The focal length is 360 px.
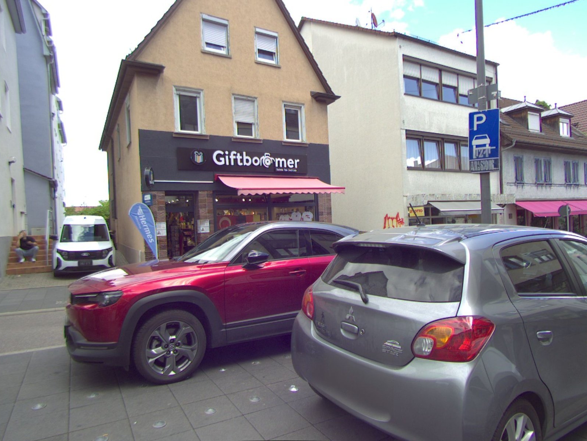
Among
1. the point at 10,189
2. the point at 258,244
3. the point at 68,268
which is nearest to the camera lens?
the point at 258,244

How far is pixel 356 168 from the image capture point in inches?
779

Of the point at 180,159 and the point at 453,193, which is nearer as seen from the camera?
the point at 180,159

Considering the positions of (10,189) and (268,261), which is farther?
(10,189)

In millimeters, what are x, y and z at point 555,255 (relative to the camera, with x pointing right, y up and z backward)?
(1807, -234, -2529)

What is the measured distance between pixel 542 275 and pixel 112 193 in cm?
1828

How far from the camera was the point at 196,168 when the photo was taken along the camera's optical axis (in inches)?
468

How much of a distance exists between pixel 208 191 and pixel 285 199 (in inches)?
185

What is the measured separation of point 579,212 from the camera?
26.7 metres

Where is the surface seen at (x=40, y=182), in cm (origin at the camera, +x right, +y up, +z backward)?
(-1215, 174, -1710)

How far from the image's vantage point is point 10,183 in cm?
1376

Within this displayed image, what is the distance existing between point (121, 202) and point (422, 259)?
15.3 metres

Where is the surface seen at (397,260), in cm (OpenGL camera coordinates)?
(67, -24, -234)

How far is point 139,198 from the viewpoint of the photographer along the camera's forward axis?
11.0m

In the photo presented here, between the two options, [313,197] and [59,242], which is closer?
[59,242]

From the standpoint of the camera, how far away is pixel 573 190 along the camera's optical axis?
26168 mm

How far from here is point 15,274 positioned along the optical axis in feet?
35.7

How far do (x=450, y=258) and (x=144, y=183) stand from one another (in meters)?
10.6

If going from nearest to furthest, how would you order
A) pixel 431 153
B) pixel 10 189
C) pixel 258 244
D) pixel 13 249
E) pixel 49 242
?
pixel 258 244 < pixel 13 249 < pixel 49 242 < pixel 10 189 < pixel 431 153

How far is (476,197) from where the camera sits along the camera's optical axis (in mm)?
18509

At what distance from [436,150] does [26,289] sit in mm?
18214

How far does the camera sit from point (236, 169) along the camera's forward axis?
12645 millimetres

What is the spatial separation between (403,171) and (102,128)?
1455cm
